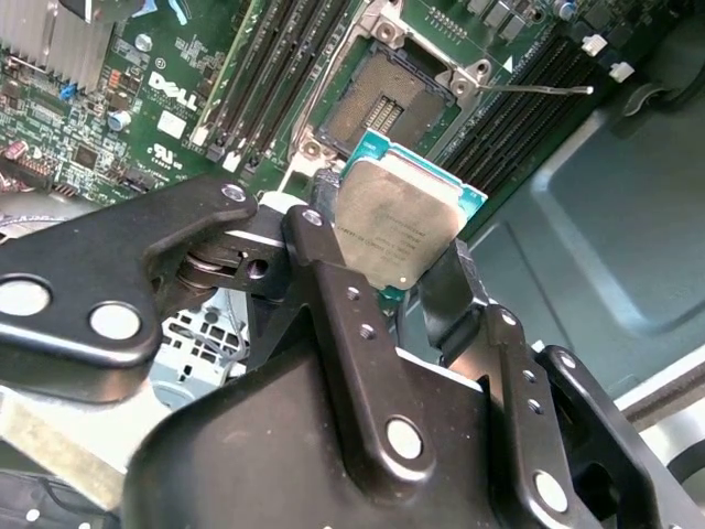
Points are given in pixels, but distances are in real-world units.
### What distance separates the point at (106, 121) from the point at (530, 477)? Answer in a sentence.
The distance of the point at (106, 121) from the point at (530, 477) is about 10.3 inches.

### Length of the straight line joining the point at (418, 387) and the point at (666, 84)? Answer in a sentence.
The actual distance between the point at (418, 387) and the point at (666, 84) is close to 8.0 inches.

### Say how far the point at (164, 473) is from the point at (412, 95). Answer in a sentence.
The straight-line distance between the point at (164, 473) and the point at (412, 95) is 8.4 inches.

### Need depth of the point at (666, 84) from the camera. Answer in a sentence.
The distance from the camera to the point at (666, 84) comes out to 7.8 inches.

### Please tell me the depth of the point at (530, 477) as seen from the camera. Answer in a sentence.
From where the picture was taken, the point at (530, 477) is about 2.7 inches away.

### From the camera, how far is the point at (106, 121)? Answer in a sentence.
The image puts the point at (106, 121) at a depth of 9.4 inches.

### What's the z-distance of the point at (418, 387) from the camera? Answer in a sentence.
Seen from the camera, the point at (418, 387) lies at a depth of 3.3 inches.

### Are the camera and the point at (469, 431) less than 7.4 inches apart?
yes

